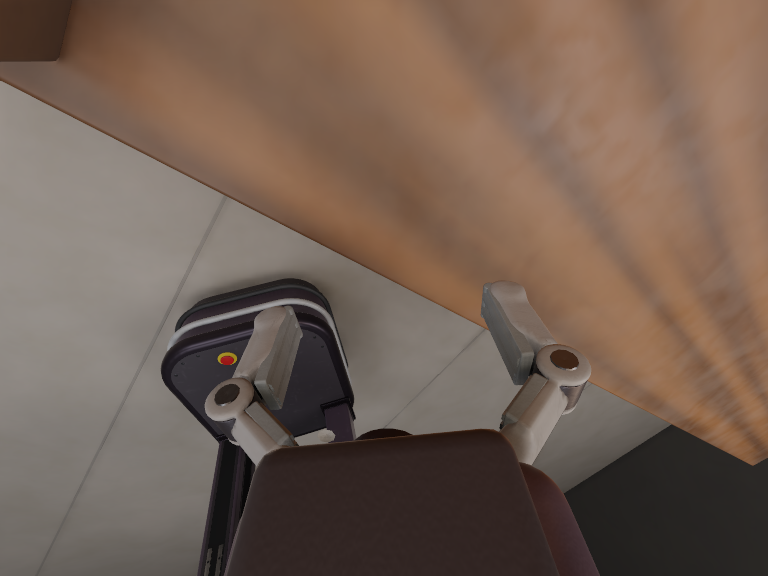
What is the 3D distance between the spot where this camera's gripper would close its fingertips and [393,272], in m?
0.03

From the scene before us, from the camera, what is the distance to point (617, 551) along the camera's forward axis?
302.8 cm

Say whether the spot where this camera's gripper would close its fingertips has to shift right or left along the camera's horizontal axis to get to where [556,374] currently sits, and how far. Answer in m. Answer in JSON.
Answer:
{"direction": "right", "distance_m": 0.042}

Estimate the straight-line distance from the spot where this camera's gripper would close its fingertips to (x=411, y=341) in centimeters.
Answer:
131.8

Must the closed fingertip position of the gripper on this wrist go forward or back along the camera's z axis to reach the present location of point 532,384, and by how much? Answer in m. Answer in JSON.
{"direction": "back", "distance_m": 0.041}

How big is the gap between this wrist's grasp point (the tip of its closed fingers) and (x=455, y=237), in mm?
49

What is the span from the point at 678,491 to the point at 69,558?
460.3 cm

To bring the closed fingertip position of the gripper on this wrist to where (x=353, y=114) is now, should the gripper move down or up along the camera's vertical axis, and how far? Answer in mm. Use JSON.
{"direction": "up", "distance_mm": 65}

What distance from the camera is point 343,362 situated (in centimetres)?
102.2

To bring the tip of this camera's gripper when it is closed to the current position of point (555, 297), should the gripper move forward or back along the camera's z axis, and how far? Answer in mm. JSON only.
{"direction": "forward", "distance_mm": 66}

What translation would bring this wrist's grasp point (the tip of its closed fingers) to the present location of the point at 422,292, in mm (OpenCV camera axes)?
(18, -5, 37)

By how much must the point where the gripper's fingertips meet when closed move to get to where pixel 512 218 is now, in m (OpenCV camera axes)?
(0.058, -0.040, 0.025)

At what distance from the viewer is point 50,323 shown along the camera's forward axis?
951 mm

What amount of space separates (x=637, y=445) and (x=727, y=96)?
4.26 metres

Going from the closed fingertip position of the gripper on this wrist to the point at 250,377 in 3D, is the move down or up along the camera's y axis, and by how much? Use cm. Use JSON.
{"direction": "down", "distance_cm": 1.9}

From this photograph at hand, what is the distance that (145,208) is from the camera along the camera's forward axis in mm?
837

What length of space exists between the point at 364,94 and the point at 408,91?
15 millimetres

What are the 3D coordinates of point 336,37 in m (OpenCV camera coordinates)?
(-0.014, -0.073, 0.091)

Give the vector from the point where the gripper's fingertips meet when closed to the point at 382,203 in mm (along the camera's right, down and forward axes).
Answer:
(-2, -41, 4)

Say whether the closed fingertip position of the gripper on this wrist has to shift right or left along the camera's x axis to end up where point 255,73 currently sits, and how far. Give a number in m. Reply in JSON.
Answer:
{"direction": "left", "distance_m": 0.039}
